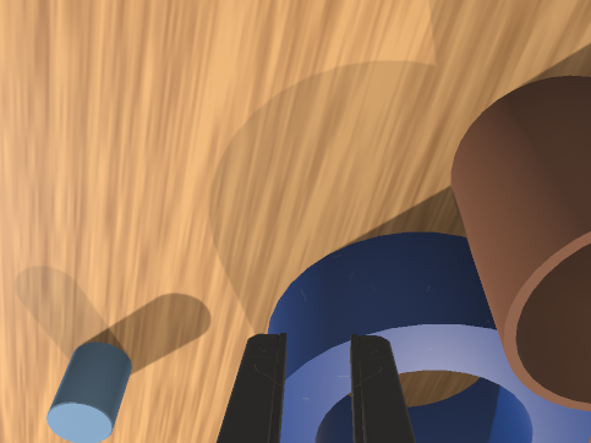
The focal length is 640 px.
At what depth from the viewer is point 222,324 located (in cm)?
26.0

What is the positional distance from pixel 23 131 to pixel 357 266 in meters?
0.120

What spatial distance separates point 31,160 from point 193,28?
0.244 ft

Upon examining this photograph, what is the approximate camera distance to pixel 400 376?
27.4cm

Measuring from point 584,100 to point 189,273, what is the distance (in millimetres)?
148

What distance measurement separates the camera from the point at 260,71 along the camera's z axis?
0.654 ft

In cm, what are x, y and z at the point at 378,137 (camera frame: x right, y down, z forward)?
(2.7, -2.7, 21.1)

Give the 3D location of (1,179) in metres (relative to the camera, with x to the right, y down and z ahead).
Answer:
(-0.100, -0.014, 0.224)

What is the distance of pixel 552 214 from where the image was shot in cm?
15.1

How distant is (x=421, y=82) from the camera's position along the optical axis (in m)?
0.200

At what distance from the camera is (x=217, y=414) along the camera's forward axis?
0.291 metres

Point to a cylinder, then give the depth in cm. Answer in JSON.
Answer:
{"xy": [89, 393], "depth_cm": 24.5}

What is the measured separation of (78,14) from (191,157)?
0.180 feet

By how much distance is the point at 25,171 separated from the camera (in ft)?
0.728

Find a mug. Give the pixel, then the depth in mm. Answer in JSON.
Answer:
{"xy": [563, 198], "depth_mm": 152}

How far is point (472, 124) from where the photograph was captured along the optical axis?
207 millimetres
